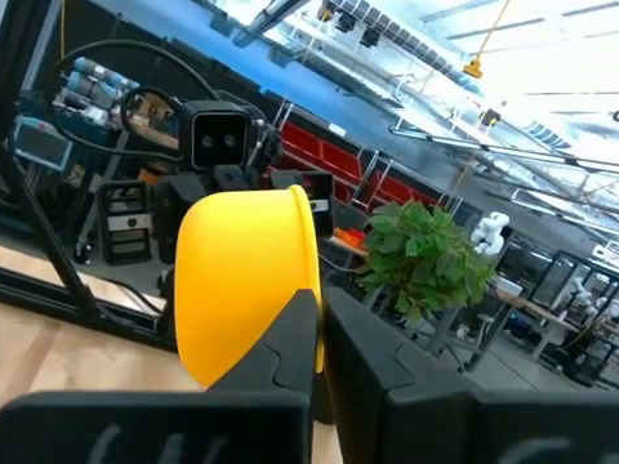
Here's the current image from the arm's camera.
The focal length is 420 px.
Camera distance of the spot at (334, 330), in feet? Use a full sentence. The camera's distance to the spot at (334, 330) comes out to 0.3 feet.
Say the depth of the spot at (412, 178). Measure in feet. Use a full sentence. The spot at (412, 178) appears at a camera distance of 16.8 feet.
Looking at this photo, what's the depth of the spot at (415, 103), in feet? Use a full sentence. Relative to the camera, the spot at (415, 103) sits at a depth of 16.7 feet.
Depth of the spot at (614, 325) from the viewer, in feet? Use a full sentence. Measured from the camera, the spot at (614, 325) is 16.3 feet away.
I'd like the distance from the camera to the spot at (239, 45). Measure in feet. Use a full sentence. From the look of it, the spot at (239, 45) is 15.4 feet from the camera.
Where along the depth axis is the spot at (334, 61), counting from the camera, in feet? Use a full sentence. From where the picture was taken, the spot at (334, 61) is about 15.8 feet away.
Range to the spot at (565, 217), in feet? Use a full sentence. Measured from the camera, the spot at (565, 217) is 17.1 feet away.
